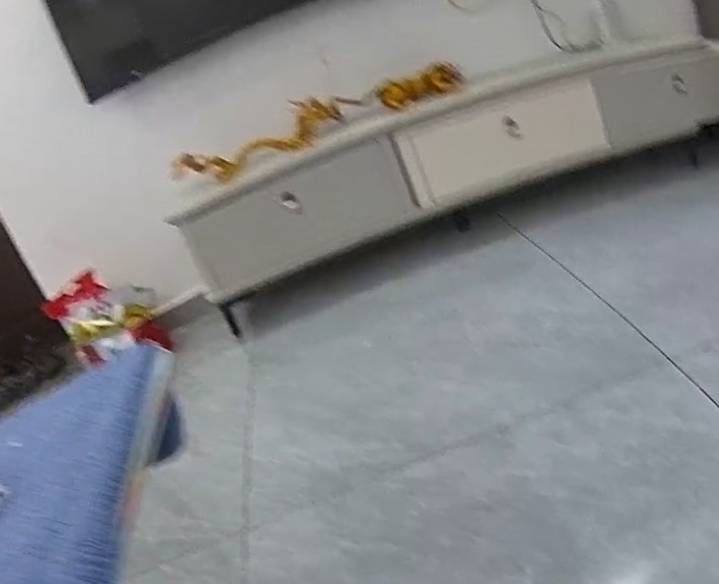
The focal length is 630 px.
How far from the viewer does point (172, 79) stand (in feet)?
5.994

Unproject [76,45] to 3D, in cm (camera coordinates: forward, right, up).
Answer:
(168.1, -84.7, 79.5)

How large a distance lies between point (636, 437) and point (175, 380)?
130.5 centimetres

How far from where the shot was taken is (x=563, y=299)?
1299 millimetres

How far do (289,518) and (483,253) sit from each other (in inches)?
37.13

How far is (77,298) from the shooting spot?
72.21 inches

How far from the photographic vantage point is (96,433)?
16.26 inches

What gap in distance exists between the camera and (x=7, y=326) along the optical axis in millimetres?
2674

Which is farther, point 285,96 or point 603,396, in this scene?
point 285,96

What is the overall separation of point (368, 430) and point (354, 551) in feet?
0.987

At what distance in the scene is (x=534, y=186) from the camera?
2032 mm

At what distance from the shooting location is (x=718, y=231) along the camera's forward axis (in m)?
1.350

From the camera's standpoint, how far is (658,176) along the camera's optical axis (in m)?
1.798

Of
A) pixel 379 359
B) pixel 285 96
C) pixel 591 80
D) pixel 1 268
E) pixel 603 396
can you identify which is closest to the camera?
pixel 603 396

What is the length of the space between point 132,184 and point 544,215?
1265 mm

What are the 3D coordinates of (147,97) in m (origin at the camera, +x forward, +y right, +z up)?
(1.840, -0.654, 0.636)

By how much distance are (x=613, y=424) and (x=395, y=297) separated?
2.660 feet

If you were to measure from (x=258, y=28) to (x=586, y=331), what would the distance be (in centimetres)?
132.3

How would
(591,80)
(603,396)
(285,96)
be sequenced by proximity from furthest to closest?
(285,96), (591,80), (603,396)

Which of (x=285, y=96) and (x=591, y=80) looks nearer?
(x=591, y=80)

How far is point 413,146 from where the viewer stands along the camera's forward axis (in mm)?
1699

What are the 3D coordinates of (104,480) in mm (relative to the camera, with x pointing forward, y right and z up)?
(346, -155, -105)
